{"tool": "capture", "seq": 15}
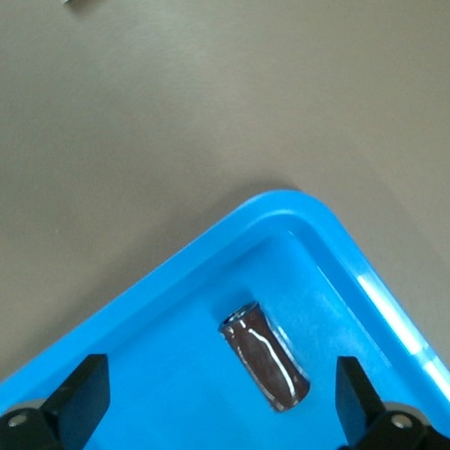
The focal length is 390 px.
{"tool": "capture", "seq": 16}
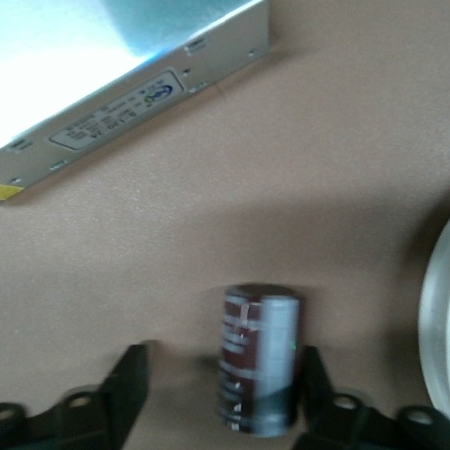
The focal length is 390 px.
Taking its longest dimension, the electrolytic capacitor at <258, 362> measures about 5.2cm.
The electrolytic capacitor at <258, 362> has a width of 2.8cm.
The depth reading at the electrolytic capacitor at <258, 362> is 13.2cm.
